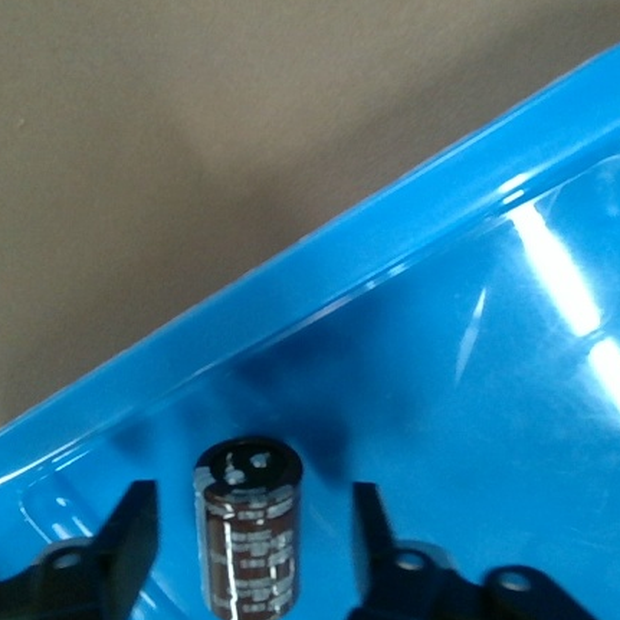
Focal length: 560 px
Q1. Locate the electrolytic capacitor with one point. Write null for anything that's not in the picture.
A1. [249, 532]

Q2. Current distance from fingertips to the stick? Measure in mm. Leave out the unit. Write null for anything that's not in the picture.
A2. null

